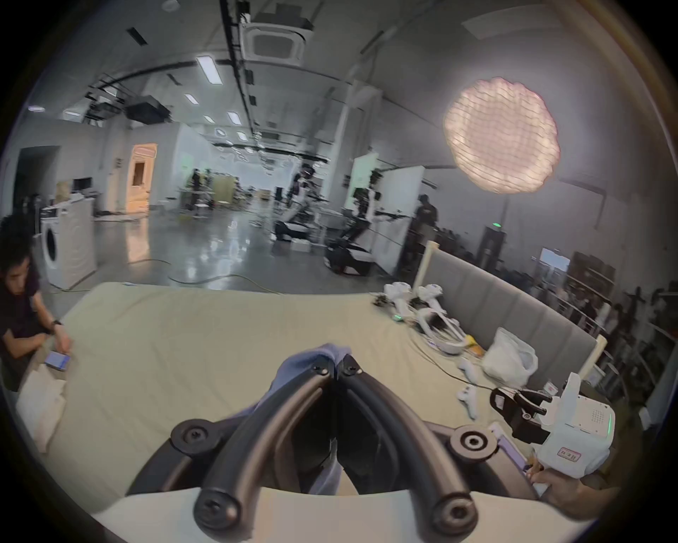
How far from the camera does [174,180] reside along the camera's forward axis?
422.5cm

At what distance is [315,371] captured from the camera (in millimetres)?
88

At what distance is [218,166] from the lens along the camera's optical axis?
18.041ft

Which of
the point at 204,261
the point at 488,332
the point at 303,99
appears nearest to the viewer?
the point at 488,332

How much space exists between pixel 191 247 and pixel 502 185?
3.781m

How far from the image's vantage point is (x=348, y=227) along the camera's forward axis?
2.844 m

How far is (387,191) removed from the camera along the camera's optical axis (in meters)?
3.363

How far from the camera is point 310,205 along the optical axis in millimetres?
3911

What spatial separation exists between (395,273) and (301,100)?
252.56 inches

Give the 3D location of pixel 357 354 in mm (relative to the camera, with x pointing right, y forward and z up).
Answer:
(64, 691, -299)

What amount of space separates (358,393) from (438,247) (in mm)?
1337

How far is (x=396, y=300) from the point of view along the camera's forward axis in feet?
3.361

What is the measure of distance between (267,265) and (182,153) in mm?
5538

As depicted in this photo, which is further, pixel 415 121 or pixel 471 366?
pixel 415 121

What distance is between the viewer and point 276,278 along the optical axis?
90.01 inches

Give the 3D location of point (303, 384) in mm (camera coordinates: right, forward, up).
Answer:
(-16, 78, -49)

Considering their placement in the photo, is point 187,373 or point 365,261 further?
point 365,261
